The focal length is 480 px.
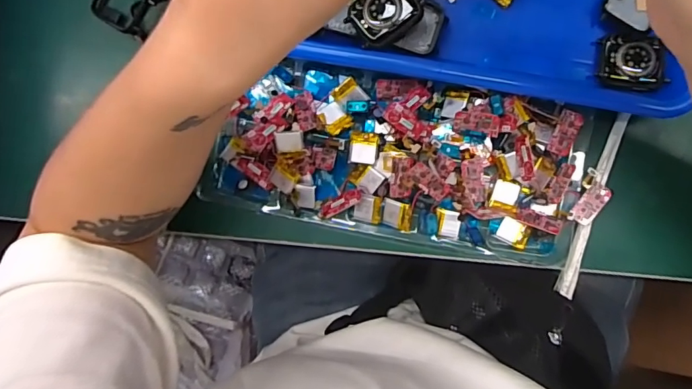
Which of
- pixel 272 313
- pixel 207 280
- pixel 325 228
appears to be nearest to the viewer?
pixel 325 228

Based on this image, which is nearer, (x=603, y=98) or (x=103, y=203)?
(x=103, y=203)

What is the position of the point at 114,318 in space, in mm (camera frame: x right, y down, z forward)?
(-115, 62, 267)

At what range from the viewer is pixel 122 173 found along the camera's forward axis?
24.3cm

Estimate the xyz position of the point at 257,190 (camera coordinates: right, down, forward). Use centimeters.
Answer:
(-6.1, -0.4, 35.6)

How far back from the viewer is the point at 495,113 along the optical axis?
0.975 feet

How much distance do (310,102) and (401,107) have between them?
64 millimetres

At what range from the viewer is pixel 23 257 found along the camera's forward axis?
0.281 metres

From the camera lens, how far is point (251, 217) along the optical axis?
363 mm

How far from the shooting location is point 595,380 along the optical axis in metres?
0.411

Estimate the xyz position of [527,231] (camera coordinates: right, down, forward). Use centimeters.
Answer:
(12.3, 2.5, 31.4)

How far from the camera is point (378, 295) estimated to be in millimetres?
505

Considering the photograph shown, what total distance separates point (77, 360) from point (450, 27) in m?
0.277

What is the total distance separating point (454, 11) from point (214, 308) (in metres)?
0.765

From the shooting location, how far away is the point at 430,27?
306mm

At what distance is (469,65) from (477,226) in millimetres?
110

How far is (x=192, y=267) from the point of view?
3.061 ft

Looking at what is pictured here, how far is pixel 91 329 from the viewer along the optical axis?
0.255m

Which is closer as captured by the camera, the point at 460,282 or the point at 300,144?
the point at 300,144

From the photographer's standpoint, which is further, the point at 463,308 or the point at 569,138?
the point at 463,308

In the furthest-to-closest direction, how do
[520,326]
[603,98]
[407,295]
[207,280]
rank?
[207,280]
[407,295]
[520,326]
[603,98]

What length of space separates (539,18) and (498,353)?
29.2 cm

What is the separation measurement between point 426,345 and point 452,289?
7.4cm
